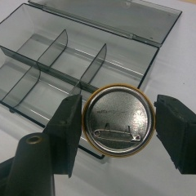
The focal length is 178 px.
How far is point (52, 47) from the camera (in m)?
0.22
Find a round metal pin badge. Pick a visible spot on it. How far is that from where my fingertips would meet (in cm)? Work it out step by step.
Where the fingertips would meet: at (117, 108), depth ≈ 11.2 cm
Round metal pin badge: at (118, 120), depth ≈ 9.5 cm
Forward = object depth - fingertip depth = 9.5 - 11.2 = -1.7 cm
Right of the fingertips ≈ -0.1 cm
Down from the fingertips ≈ 0.6 cm
Straight-line distance = √(forward² + right² + down²) = √((-1.7)² + (-0.1)² + 0.6²) = 1.8 cm
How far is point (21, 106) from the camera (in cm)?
20.0
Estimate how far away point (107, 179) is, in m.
0.16
